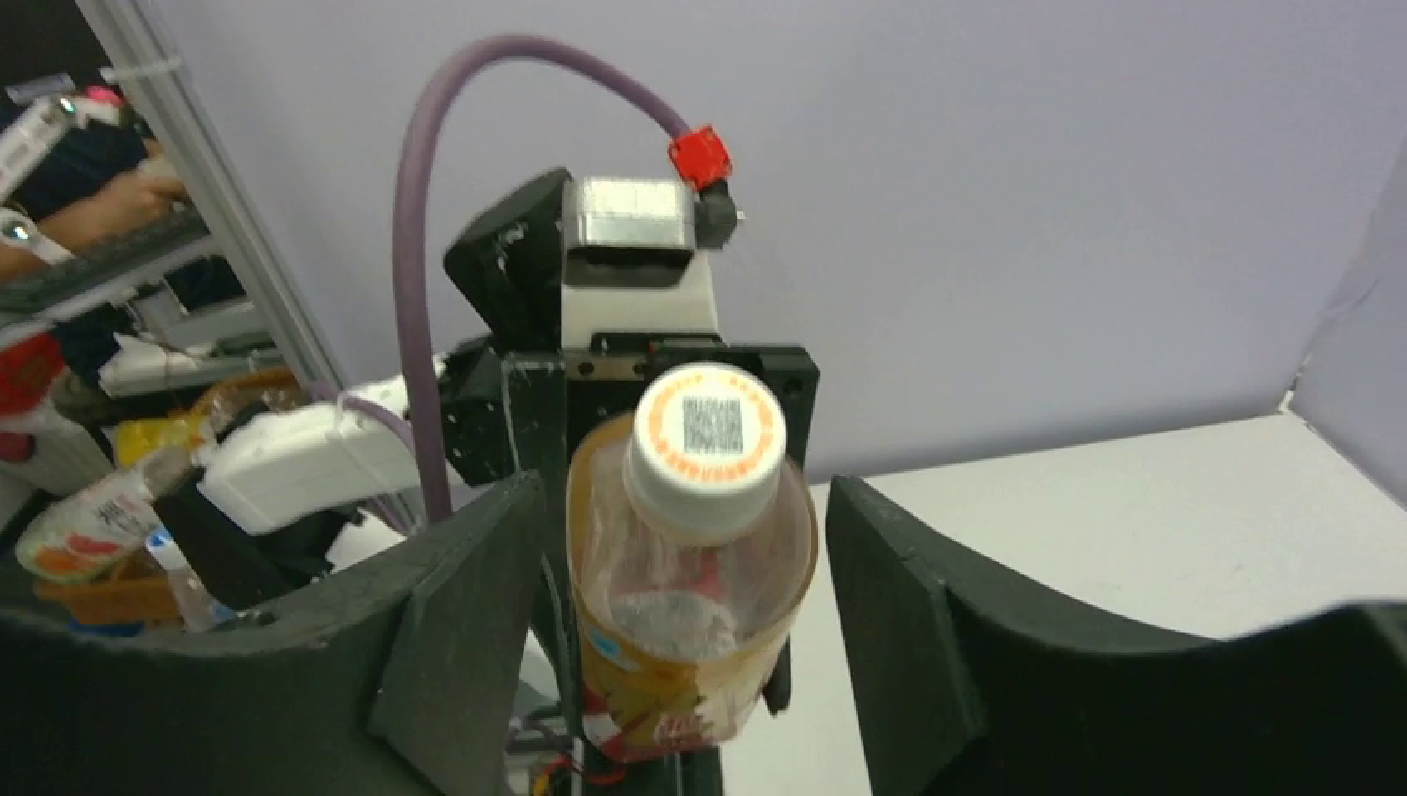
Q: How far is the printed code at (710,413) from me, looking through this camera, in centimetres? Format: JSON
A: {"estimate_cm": 13.6}
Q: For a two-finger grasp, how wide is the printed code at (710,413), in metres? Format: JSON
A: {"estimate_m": 0.011}
